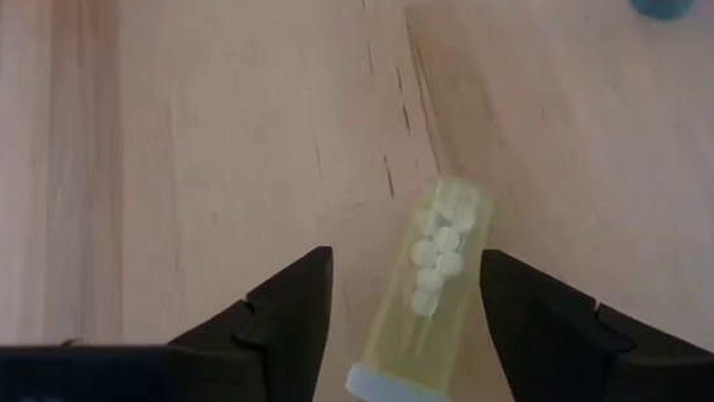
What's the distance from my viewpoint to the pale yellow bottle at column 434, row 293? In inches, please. 4.9 inches
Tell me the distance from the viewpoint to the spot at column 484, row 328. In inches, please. 4.8 inches
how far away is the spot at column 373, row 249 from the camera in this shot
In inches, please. 5.2 inches
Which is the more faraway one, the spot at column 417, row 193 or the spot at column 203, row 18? The spot at column 203, row 18
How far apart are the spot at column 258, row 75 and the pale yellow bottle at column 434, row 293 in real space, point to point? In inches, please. 3.9 inches
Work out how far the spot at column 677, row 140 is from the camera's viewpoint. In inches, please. 5.2 inches
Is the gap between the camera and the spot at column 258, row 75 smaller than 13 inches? Yes
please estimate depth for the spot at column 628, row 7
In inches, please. 5.8 inches
